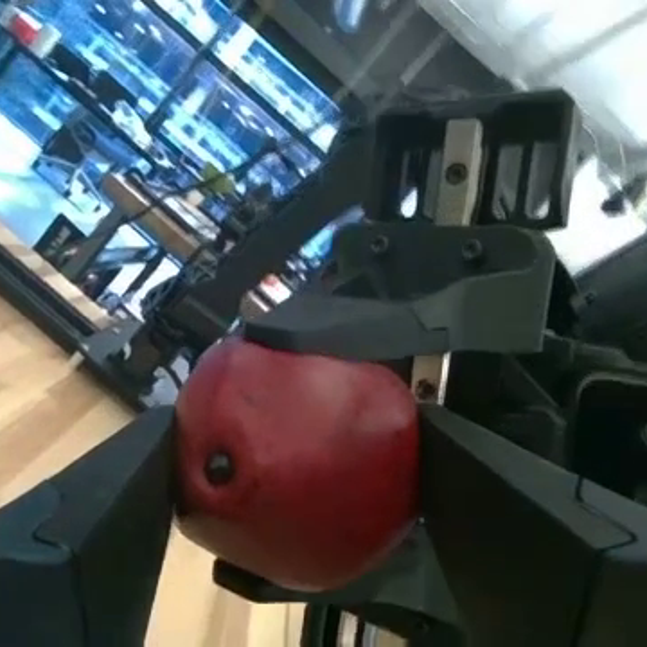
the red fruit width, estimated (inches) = 1.6
